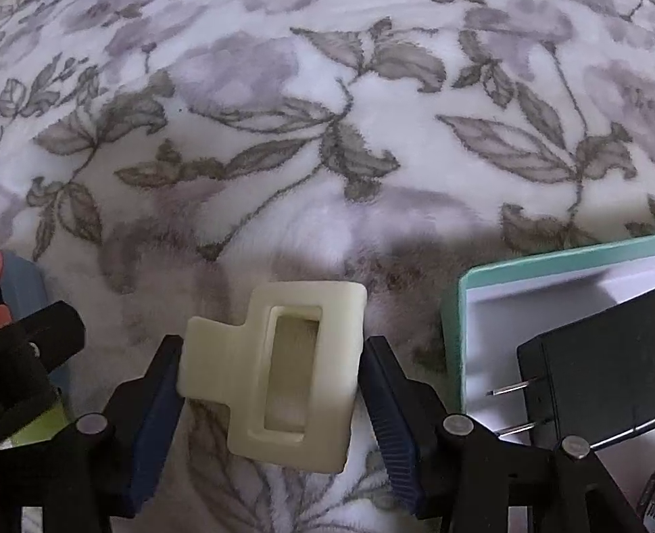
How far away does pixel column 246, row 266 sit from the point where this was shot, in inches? Roughly 5.7 in.
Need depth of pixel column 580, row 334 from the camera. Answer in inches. Roughly 4.0 in.
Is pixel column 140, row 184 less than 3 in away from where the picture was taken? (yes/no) No.
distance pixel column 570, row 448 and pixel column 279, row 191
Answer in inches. Roughly 5.0 in.
